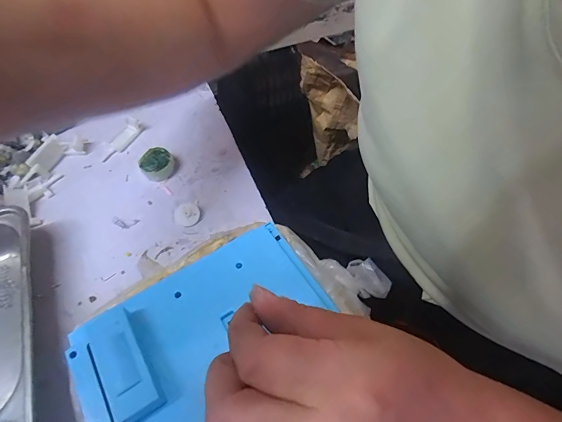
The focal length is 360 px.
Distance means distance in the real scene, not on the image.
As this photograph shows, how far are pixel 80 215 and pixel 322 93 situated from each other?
1.454ft

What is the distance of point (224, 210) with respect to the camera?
346 mm

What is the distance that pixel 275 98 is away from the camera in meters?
1.085

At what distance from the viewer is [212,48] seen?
0.850 feet

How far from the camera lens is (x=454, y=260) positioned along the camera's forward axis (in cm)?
22.4

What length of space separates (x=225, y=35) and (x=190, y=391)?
23.7 centimetres

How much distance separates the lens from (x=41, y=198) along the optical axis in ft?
1.132

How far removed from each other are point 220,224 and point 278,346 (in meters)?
0.206

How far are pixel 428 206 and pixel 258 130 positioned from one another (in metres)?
0.923

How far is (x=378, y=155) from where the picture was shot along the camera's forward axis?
0.816 ft

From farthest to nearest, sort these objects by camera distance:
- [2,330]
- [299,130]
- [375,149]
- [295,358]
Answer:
[299,130] > [2,330] > [375,149] > [295,358]

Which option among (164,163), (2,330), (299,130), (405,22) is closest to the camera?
(405,22)

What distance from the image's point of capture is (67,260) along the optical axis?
319mm

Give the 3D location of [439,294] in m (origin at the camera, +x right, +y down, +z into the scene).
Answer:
(0.135, 0.071, 0.305)

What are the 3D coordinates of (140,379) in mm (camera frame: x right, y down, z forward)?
(-77, 92, 194)

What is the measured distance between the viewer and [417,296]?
32.4cm

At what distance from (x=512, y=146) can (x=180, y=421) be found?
0.226m

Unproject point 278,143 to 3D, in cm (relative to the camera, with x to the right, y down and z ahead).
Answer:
(-0.8, -21.6, 114.7)

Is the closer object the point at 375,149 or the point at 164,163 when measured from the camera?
the point at 375,149

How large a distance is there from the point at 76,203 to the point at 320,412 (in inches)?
12.56

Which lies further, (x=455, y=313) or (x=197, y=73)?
(x=455, y=313)

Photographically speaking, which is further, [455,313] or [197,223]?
[197,223]

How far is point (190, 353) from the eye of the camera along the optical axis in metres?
0.217
